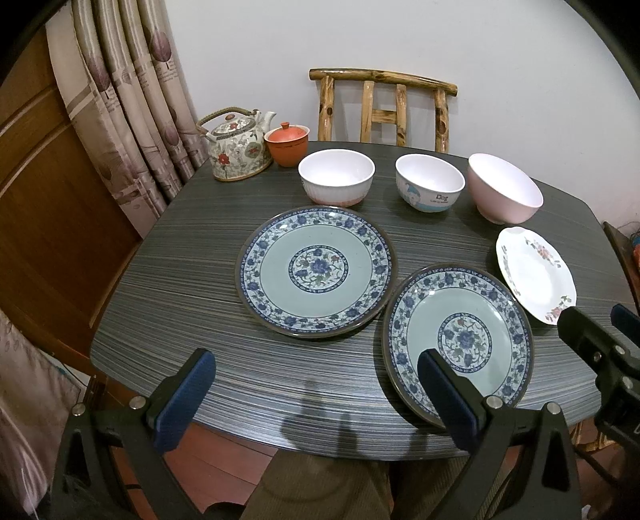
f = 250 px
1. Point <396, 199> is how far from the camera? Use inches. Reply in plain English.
In camera coordinates, point <396, 199> has a depth of 14.6in.
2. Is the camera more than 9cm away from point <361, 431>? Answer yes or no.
Yes
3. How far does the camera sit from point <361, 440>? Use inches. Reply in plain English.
From the lens, point <361, 440> is about 7.3in away.
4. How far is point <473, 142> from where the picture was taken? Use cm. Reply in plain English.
From where the picture was taken, point <473, 142> is about 54.6cm away.
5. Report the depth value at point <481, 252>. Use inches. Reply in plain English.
Point <481, 252> has a depth from the camera of 11.8in.
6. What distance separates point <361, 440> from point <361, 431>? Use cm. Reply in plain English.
Measured in 3D, the distance from point <361, 440> to point <361, 431> is 0.9cm.
